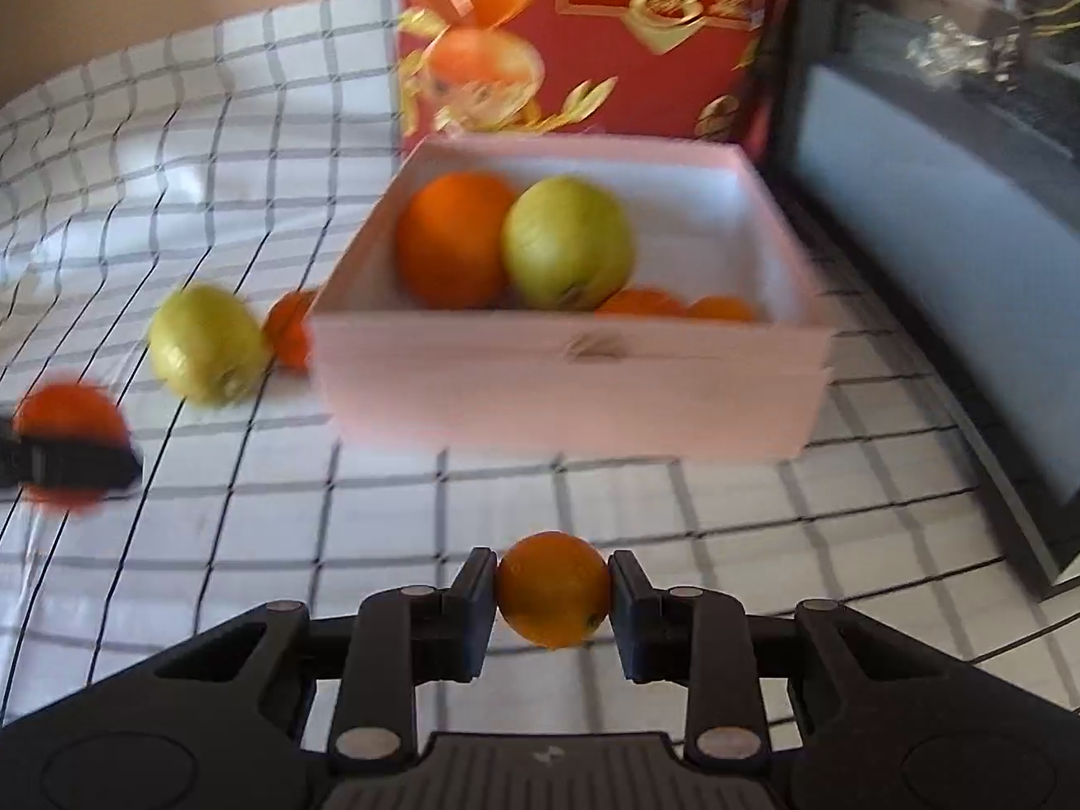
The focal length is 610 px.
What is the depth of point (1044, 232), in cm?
17.6
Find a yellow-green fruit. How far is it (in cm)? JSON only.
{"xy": [206, 342], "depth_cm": 24.4}
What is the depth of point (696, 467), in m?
0.252
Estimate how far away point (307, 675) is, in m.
0.079
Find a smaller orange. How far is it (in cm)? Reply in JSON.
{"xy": [553, 582], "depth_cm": 11.9}
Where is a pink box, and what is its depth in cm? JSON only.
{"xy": [521, 382], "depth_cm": 22.9}
